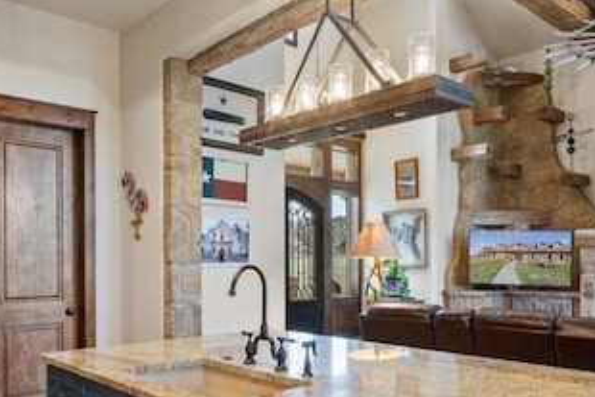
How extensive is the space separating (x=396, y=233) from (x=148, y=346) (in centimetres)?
549

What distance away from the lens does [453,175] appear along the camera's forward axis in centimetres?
795

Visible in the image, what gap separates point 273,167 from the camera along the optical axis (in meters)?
5.60

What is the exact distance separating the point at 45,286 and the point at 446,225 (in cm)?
506

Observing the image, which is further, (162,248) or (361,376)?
(162,248)

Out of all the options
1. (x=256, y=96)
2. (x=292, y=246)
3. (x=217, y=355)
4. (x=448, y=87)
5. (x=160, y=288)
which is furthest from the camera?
(x=292, y=246)

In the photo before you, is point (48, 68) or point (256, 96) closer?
point (48, 68)

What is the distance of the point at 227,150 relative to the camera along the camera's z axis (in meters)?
5.26

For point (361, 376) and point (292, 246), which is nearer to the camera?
point (361, 376)

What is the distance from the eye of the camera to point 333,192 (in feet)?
26.1

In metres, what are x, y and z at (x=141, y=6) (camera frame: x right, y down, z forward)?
(-1.18, -1.43, 4.66)

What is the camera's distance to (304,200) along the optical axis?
25.1 feet

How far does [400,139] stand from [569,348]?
4.89m

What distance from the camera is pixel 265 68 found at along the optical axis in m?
5.71

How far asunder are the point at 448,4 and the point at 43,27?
206 inches

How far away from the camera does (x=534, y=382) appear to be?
73.7 inches

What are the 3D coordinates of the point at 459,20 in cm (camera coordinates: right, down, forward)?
(219, -237, 830)

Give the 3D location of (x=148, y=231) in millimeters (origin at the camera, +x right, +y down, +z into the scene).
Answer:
(-1177, 272, 4658)

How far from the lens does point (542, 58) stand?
8.57 m

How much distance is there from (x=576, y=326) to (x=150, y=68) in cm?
360

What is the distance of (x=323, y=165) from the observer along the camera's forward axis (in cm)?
791

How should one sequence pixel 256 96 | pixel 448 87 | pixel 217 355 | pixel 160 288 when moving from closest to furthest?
pixel 448 87, pixel 217 355, pixel 160 288, pixel 256 96

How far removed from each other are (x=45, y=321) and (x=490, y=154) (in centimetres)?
592
